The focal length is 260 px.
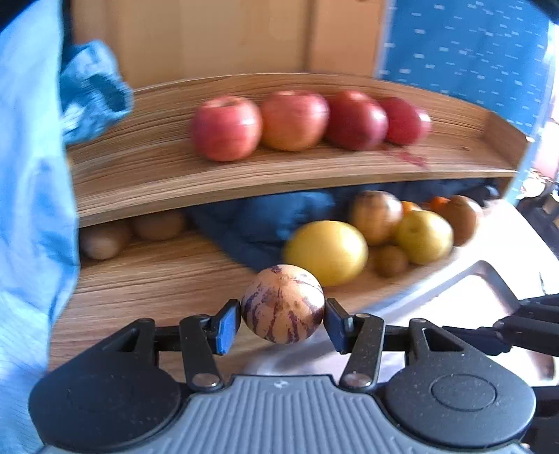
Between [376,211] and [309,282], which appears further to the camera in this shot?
[376,211]

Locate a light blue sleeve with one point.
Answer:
(31, 195)

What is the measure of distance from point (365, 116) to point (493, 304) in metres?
0.261

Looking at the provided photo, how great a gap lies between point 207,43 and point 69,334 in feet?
1.073

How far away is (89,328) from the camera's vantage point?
18.2 centimetres

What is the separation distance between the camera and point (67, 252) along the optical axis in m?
0.181

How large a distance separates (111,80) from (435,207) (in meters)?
0.374

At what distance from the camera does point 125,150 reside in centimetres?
24.3

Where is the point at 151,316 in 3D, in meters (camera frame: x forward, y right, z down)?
(0.202, -0.115, 0.067)

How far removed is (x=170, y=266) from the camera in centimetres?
23.9

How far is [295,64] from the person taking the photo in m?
0.246

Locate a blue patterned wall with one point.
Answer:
(464, 52)

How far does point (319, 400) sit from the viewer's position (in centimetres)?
5.4

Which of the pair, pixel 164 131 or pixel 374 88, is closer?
pixel 164 131

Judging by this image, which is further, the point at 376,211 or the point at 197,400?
the point at 376,211

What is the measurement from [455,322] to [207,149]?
0.288 m

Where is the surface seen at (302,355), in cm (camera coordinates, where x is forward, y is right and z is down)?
(18.5, 1.6, 8.8)

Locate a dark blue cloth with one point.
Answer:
[265, 219]

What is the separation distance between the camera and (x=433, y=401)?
0.151 ft

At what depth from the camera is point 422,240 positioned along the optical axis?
0.223 metres
